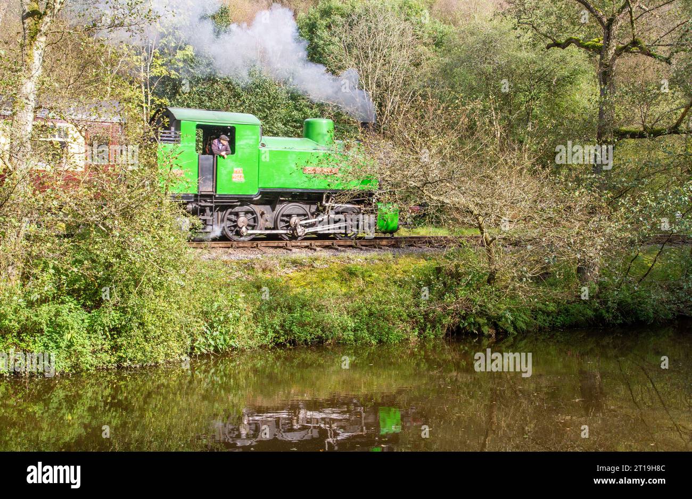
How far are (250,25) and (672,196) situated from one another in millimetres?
22500

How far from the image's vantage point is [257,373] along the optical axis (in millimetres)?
10414

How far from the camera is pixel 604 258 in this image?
46.0ft

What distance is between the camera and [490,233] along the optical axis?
1299 cm

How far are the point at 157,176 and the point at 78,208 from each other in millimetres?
1375

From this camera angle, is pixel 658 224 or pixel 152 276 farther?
pixel 658 224

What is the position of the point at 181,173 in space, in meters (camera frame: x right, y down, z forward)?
(-3.49, -1.61, 13.17)

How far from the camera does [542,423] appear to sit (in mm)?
8453

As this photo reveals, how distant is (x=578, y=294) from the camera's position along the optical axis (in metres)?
14.5

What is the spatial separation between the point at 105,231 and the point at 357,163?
216 inches

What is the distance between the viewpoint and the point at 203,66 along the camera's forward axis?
79.7 ft

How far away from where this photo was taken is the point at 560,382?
10.4 meters

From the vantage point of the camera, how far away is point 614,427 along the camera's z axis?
27.3 ft

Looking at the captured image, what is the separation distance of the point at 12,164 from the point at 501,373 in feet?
28.9

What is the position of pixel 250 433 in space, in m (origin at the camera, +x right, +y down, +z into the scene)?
(-1.19, 2.28, 7.69)

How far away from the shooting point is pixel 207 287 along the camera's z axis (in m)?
11.2

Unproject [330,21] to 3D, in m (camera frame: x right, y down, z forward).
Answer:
(-0.63, -9.45, 25.67)

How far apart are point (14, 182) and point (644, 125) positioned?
12.9 m
